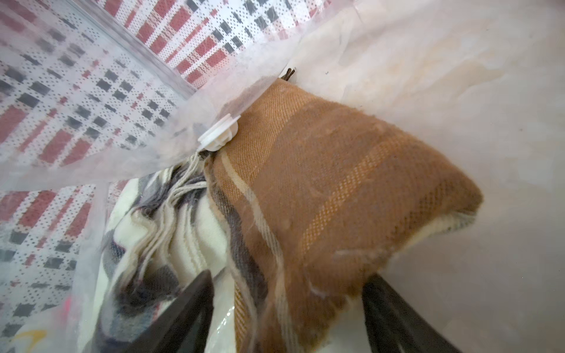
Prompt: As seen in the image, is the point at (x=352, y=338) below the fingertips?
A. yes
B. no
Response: A. yes

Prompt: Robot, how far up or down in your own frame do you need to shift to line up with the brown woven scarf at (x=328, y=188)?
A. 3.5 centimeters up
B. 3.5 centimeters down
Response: A. 3.5 centimeters up

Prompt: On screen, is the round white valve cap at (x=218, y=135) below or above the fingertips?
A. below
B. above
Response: B. above

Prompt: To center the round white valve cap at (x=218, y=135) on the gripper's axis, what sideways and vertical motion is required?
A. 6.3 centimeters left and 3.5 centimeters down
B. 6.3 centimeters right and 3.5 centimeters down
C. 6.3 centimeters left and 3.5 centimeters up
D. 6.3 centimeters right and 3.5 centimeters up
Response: C. 6.3 centimeters left and 3.5 centimeters up

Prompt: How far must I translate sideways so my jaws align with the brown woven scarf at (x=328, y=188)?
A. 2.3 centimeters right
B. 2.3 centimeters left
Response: A. 2.3 centimeters right

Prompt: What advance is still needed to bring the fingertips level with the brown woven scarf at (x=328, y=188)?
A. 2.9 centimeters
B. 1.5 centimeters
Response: A. 2.9 centimeters

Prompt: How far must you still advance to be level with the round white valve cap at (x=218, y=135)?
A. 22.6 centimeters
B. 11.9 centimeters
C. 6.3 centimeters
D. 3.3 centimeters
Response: B. 11.9 centimeters

